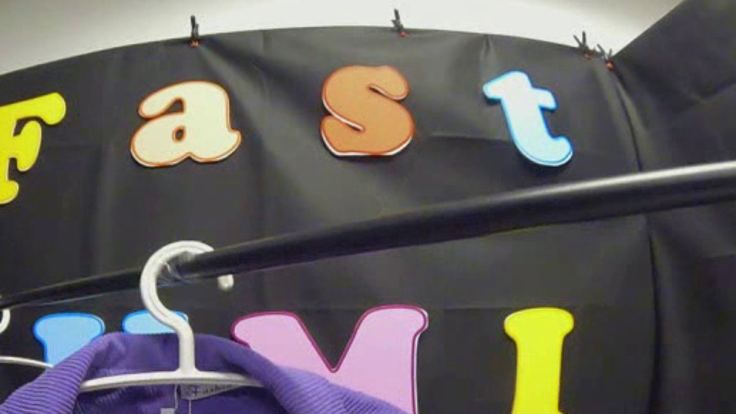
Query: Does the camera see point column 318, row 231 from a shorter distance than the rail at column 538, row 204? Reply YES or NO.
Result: NO
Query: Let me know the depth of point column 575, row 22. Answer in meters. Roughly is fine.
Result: about 1.80 m
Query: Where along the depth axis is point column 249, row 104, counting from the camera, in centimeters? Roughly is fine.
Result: about 90 cm
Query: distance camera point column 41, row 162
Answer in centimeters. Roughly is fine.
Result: about 77 cm
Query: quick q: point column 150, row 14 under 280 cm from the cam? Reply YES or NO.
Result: YES
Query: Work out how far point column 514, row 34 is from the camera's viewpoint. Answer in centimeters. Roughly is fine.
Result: about 122 cm
